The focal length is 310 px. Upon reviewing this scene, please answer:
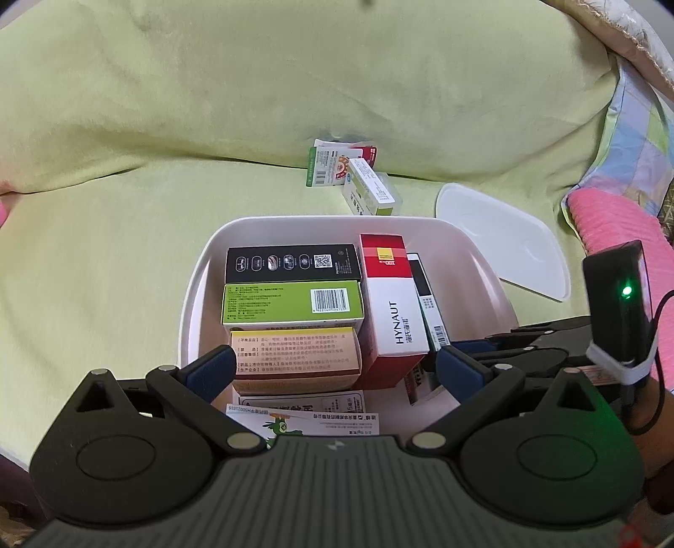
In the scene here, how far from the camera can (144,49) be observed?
352 mm

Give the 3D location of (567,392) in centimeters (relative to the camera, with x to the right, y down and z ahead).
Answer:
(6.9, 3.5, 7.2)

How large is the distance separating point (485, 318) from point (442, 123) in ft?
1.193

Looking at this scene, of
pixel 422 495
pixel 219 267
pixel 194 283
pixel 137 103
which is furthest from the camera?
pixel 137 103

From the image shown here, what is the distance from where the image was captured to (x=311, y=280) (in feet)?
0.921

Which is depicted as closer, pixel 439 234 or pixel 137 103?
pixel 439 234

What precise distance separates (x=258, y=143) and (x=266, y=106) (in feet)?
0.259

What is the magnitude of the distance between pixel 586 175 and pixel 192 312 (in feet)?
2.613

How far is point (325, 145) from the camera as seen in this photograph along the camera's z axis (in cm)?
48.8

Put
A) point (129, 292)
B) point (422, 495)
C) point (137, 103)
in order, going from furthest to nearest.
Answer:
point (137, 103), point (129, 292), point (422, 495)

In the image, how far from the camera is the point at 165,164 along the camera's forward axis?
547 mm

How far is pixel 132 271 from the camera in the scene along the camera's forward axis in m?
0.390

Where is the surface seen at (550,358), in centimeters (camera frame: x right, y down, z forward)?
(12.6, 5.0, 15.2)

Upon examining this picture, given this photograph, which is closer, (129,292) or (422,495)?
(422,495)

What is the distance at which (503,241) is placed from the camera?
0.509m

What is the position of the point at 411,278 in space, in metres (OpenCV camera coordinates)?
(0.069, 0.003, 0.290)

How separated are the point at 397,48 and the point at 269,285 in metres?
0.404

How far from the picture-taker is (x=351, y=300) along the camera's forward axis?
0.896 ft

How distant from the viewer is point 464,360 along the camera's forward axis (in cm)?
11.4

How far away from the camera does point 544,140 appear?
0.506 meters

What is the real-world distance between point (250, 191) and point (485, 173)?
0.468m

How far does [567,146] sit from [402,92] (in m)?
0.405

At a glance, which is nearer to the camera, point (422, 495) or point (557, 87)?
point (422, 495)
